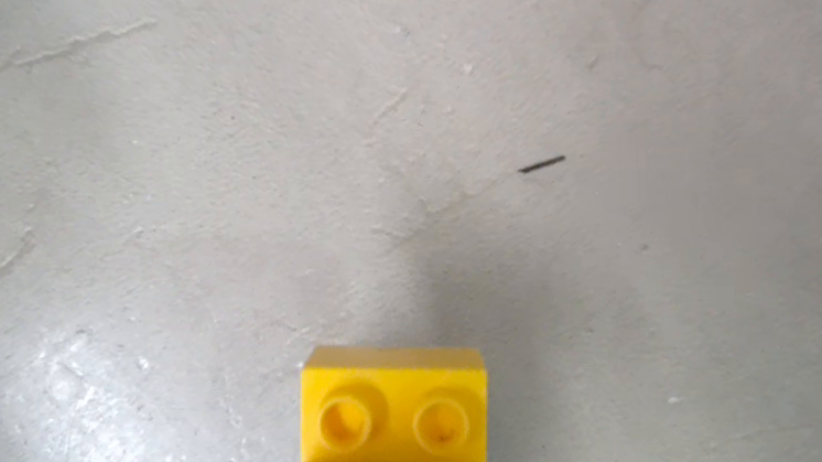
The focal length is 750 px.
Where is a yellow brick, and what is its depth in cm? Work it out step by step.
Location: (395, 406)
Edge pixels: (302, 406), (486, 411)
Size in pixels = sqrt((486 - 302)**2 + (411 - 406)**2) = 184 px
Real size ~ 3.2 cm
Depth = focal length * real size / size in pixels = 750 * 3.2 / 184 = 13.0 cm
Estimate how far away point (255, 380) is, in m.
0.19
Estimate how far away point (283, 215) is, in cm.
18.6
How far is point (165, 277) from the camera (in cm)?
18.8
